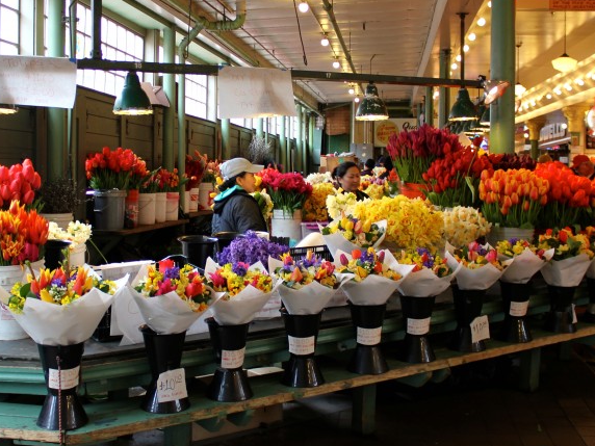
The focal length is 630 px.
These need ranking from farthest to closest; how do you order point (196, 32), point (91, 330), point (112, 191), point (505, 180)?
point (196, 32) → point (112, 191) → point (505, 180) → point (91, 330)

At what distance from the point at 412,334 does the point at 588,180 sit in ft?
5.06

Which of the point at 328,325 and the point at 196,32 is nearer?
the point at 328,325

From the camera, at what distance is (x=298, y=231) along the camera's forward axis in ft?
13.6

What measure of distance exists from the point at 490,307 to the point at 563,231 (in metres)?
0.52

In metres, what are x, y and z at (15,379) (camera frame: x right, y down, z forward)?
(-0.98, 0.54, 2.14)

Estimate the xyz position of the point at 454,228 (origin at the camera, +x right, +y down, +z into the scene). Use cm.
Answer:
(80, 2, 329)

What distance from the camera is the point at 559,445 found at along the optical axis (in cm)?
319

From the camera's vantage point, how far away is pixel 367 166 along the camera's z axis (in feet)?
36.6

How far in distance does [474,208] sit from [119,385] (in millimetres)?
2250

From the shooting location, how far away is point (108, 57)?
7.39 metres

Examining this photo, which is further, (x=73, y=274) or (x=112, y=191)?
(x=112, y=191)

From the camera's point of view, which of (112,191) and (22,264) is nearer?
(22,264)

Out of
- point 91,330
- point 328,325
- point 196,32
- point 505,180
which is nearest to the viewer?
point 91,330

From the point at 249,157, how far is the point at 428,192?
354 inches

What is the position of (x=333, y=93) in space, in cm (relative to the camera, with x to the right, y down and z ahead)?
(107, -390, 1874)

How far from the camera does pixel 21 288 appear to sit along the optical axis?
1.96 meters

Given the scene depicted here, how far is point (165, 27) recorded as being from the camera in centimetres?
857

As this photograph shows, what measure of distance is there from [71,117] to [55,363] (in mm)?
4585

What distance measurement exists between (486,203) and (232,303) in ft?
6.03

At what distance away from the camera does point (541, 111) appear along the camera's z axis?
2002 cm

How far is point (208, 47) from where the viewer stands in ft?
34.7

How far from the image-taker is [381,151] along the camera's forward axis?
1901 cm
